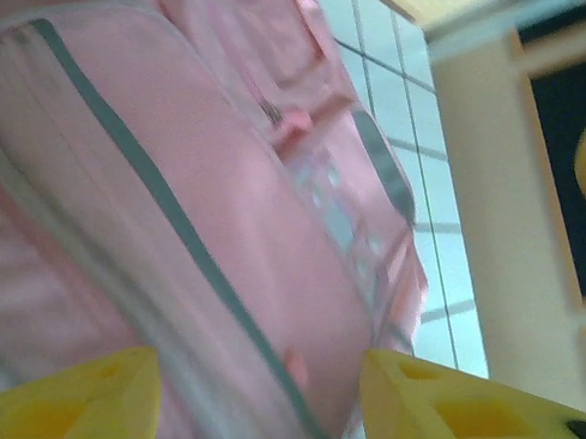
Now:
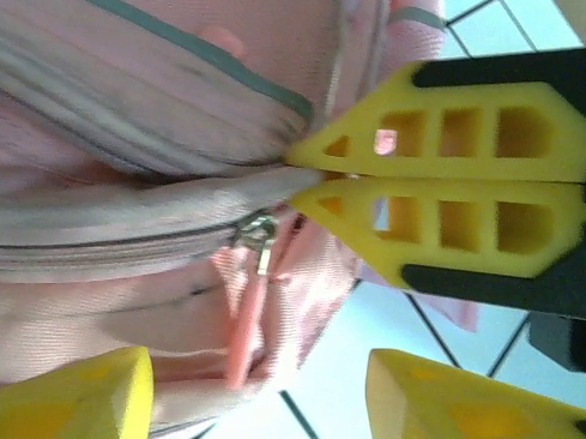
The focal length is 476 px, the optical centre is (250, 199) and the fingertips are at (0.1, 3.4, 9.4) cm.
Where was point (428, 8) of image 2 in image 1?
[407, 332]
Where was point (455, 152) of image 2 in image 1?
out of view
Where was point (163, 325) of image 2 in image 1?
out of view
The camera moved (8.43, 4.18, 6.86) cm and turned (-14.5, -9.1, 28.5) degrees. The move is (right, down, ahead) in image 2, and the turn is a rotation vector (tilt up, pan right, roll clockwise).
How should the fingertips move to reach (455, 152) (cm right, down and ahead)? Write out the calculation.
Match in image 1: out of view, so can't triangulate
Depth ~ 10.5 cm
Right of the camera = (x - centre x) * depth / focal length = (455 - 250) * 10.5 / 476 = 4.5 cm
Down from the camera = (y - centre y) * depth / focal length = (152 - 199) * 10.5 / 476 = -1.0 cm
Offset = (right, down, depth) - fingertips = (4.5, -1.0, 10.5) - (0.1, 3.4, 9.4) = (4.4, -4.4, 1.1) cm
Would closing now pinch that exact spot? no
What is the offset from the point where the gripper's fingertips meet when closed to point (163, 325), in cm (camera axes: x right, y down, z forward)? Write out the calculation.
Match in image 1: out of view, so can't triangulate
Depth ~ 12.1 cm
Right of the camera = (x - centre x) * depth / focal length = (163 - 250) * 12.1 / 476 = -2.2 cm
Down from the camera = (y - centre y) * depth / focal length = (325 - 199) * 12.1 / 476 = 3.2 cm
Offset = (right, down, depth) - fingertips = (-2.2, 3.2, 12.1) - (0.1, 3.4, 9.4) = (-2.3, -0.2, 2.7) cm
Would closing now pinch that exact spot? no
